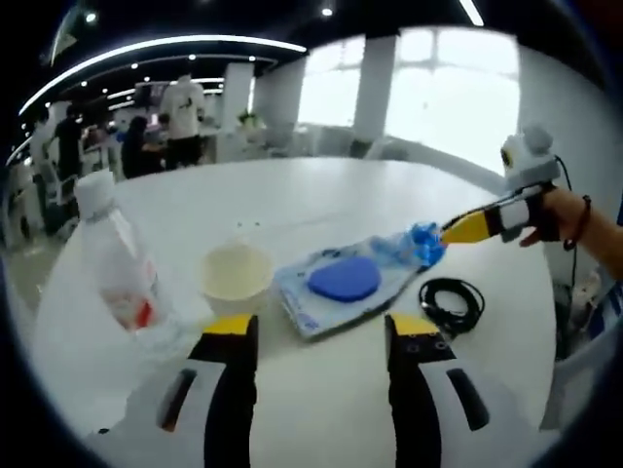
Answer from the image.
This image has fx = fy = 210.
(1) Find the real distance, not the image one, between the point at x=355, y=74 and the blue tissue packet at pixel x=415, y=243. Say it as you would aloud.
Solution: three hundred forty-two centimetres
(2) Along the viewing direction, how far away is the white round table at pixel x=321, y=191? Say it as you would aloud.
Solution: fifty-nine centimetres
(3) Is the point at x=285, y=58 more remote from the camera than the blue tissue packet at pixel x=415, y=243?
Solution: yes
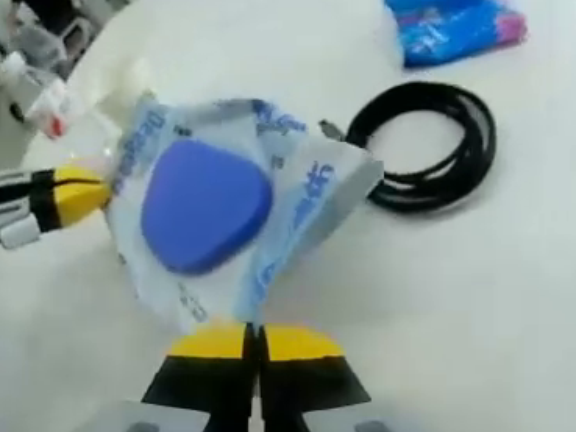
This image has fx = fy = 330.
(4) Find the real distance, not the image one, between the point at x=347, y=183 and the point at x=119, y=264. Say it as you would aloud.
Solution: twenty-two centimetres
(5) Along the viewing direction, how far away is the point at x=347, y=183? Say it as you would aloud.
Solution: thirteen centimetres
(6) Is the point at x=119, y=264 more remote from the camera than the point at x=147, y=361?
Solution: yes
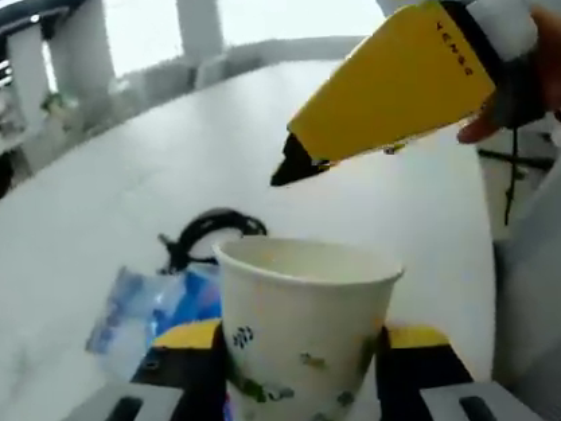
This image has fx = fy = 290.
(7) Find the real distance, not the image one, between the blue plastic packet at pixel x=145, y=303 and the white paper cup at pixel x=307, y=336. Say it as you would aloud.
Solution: twenty-two centimetres
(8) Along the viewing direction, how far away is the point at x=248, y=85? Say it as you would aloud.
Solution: one hundred nineteen centimetres
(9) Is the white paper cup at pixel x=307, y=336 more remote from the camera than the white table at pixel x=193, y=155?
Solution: no
